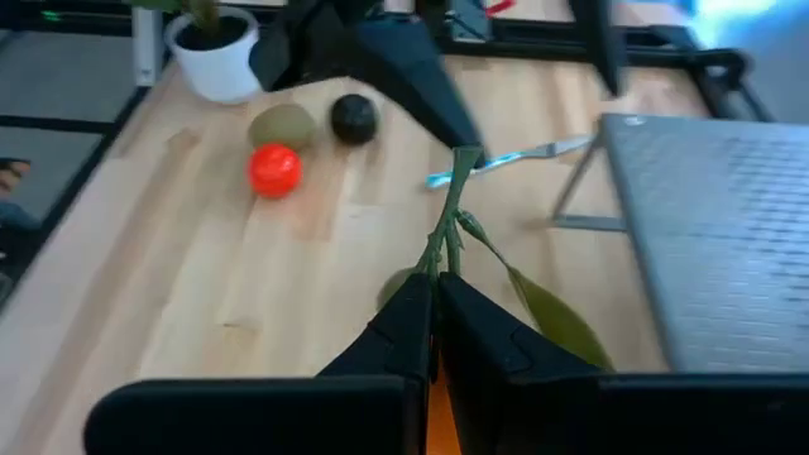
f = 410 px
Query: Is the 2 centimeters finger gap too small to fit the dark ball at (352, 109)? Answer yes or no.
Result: yes
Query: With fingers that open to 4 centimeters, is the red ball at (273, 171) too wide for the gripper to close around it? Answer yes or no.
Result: yes
